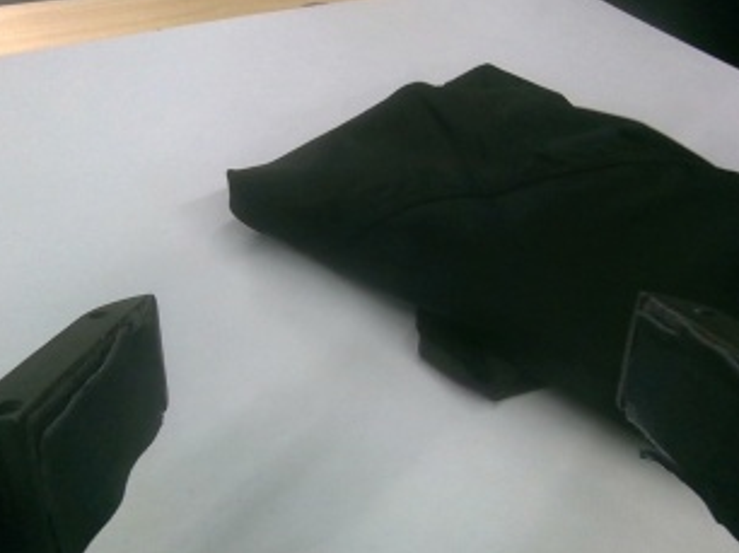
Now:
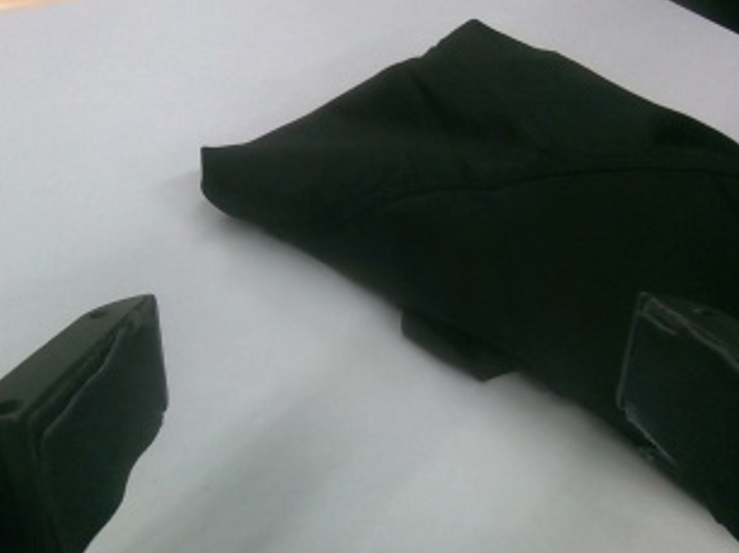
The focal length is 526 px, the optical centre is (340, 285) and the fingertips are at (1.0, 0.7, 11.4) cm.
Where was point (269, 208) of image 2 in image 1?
[293, 221]
